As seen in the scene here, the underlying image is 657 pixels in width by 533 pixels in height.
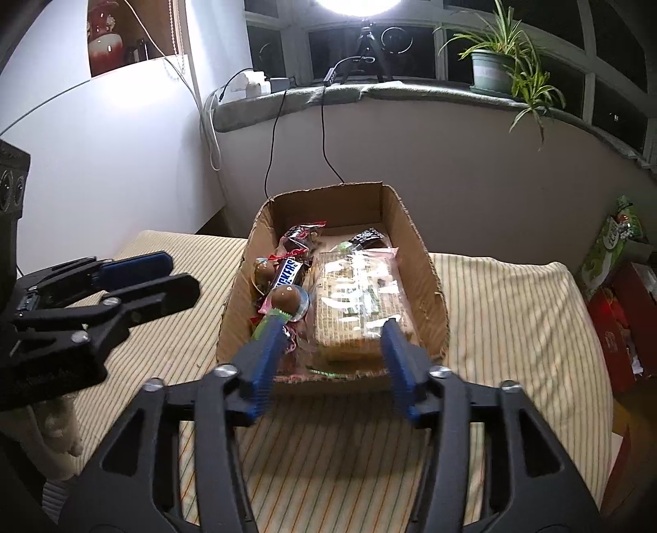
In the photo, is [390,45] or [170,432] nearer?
[170,432]

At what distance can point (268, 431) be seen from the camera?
0.551ft

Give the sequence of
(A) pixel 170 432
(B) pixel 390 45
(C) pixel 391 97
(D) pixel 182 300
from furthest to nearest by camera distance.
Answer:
(B) pixel 390 45 > (C) pixel 391 97 > (D) pixel 182 300 > (A) pixel 170 432

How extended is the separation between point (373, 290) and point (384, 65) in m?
0.57

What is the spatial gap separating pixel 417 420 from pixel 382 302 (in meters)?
0.15

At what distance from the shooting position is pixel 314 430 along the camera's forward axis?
0.551 ft

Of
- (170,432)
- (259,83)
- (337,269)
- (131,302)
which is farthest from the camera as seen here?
(259,83)

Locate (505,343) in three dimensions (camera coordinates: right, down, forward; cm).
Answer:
(17.4, 8.5, 19.7)

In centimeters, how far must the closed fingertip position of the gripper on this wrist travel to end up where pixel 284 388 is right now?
7.0

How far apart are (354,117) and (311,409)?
20.99 inches

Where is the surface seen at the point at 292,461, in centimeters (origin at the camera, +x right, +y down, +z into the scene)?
(-2.9, 15.7, 14.7)

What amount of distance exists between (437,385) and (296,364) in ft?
0.47

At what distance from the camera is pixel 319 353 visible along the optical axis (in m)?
0.19

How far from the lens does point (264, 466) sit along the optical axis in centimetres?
14.3

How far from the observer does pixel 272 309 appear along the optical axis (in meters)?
0.22

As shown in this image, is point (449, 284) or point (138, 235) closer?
point (449, 284)

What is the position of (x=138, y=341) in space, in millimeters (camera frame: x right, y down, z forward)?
(-245, 106, 241)

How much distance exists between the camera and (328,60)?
3.337ft

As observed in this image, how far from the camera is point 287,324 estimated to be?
210 mm

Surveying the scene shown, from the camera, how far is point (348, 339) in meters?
0.19

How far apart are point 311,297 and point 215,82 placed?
2.449 feet

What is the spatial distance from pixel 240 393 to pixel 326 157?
1.887 ft

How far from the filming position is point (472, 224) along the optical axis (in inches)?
22.13

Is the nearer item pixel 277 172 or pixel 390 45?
pixel 277 172

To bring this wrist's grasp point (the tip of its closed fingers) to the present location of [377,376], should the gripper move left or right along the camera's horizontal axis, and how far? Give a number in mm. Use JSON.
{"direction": "right", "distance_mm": 27}

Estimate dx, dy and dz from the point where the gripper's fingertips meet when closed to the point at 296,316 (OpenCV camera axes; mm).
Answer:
(-31, 14, 86)

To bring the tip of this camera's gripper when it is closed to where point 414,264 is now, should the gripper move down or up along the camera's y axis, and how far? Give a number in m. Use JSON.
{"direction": "up", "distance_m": 0.031}
